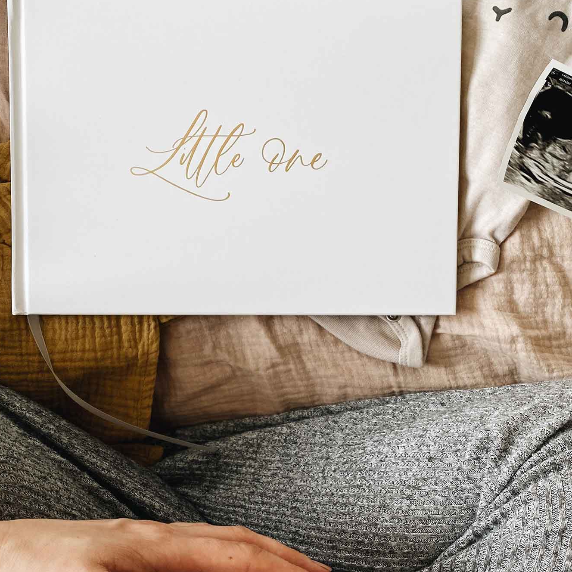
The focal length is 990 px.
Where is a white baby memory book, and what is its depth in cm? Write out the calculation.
Location: (235, 153)
Edges: (11, 153), (455, 153)
Apparent span = 455 - 11 = 444 px
Physical span ≈ 29.4 cm
Depth = focal length * physical span / apparent span = 990 * 29.4 / 444 = 65.6 cm
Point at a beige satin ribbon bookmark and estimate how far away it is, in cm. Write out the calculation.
Location: (90, 407)
Edges: (26, 316), (214, 450)
Apparent span = sqrt((214 - 26)^2 + (450 - 316)^2) = 231 px
Physical span ≈ 15.3 cm
Depth = focal length * physical span / apparent span = 990 * 15.3 / 231 = 65.6 cm
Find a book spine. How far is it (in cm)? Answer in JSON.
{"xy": [15, 154], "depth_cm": 65.4}
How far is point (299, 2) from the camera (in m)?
0.652
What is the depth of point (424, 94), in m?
0.654
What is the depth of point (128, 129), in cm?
65.3
